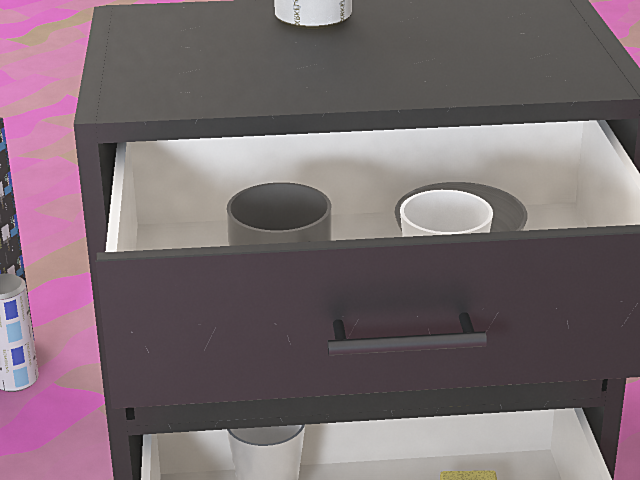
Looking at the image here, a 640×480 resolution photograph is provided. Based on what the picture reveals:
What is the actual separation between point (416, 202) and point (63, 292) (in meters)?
0.80

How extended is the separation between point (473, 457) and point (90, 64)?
0.58 meters

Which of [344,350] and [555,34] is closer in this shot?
[344,350]

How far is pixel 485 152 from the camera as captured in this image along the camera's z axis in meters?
1.23

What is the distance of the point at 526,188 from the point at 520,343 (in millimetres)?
288

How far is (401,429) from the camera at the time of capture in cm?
138.9

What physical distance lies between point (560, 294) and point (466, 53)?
0.31 meters

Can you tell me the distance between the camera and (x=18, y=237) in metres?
1.57

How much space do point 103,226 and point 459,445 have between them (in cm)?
48.8

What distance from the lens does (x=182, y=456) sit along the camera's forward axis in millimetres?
1382

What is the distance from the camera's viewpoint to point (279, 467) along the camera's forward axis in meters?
1.30

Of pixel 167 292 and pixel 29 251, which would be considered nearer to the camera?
pixel 167 292

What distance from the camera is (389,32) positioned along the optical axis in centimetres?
125.0

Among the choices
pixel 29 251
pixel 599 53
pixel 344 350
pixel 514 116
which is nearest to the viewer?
pixel 344 350

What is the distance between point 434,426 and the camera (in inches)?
54.75

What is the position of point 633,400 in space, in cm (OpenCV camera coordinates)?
(35.8, 18.4, 152.7)

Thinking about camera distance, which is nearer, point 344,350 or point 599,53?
point 344,350

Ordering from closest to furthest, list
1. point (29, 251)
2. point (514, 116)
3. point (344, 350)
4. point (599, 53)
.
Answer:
1. point (344, 350)
2. point (514, 116)
3. point (599, 53)
4. point (29, 251)

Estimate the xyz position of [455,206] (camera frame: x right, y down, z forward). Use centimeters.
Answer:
(10.9, -2.7, 107.7)

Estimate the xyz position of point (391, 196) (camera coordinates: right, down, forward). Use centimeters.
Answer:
(6.7, -4.1, 124.5)

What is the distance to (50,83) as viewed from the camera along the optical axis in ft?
7.67

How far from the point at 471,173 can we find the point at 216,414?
12.75 inches

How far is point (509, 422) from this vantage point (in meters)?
1.40
